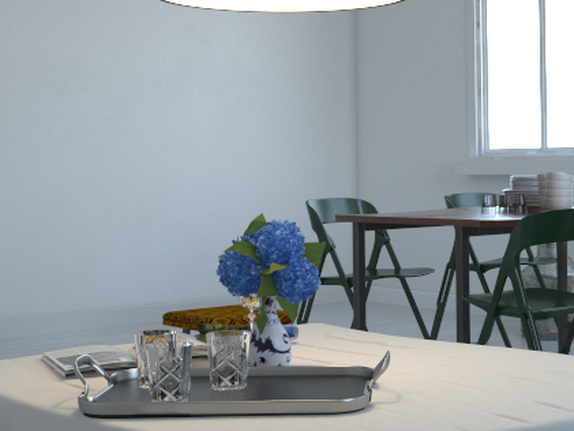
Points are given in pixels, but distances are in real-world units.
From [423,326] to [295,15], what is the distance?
13.1 feet

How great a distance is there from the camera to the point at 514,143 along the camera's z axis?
29.8 feet

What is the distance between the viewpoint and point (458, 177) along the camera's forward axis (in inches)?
375

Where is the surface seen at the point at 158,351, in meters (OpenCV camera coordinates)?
(-0.25, 0.27, 2.45)

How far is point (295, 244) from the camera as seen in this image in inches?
108

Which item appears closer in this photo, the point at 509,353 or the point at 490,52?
the point at 509,353

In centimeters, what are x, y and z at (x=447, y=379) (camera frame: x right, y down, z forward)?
(36, 36, 268)

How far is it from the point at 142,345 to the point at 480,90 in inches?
276

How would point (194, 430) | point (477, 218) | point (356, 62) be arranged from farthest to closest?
point (356, 62)
point (477, 218)
point (194, 430)

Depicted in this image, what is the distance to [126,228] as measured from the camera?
9.31m

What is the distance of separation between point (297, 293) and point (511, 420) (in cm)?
65

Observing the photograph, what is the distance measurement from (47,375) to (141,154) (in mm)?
6520

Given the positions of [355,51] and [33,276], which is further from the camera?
[355,51]

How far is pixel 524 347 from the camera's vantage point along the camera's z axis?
7705 mm

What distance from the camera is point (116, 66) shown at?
30.2 feet

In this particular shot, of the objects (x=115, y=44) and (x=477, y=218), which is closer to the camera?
(x=477, y=218)

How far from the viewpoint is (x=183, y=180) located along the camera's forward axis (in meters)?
9.59

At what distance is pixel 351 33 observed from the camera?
10507mm

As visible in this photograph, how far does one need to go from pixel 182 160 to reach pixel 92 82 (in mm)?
955

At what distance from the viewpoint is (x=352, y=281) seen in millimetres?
6571

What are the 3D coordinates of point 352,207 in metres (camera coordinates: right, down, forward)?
(0.39, -0.04, 7.15)

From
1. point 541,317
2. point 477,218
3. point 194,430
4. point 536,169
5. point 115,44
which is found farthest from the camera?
point 115,44

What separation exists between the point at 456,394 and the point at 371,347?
717 mm
